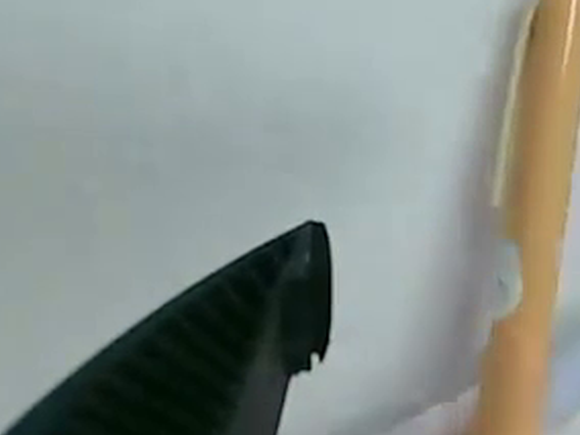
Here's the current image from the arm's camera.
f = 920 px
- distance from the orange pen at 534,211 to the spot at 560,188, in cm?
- 0.7 centimeters
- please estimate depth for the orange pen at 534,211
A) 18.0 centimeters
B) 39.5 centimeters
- A
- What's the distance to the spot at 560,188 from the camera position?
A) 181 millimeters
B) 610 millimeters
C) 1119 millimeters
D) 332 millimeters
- A
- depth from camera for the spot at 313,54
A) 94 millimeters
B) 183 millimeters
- B
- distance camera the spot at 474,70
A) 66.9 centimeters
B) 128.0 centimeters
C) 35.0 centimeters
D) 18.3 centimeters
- D
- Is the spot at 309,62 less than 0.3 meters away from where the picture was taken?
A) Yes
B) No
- A
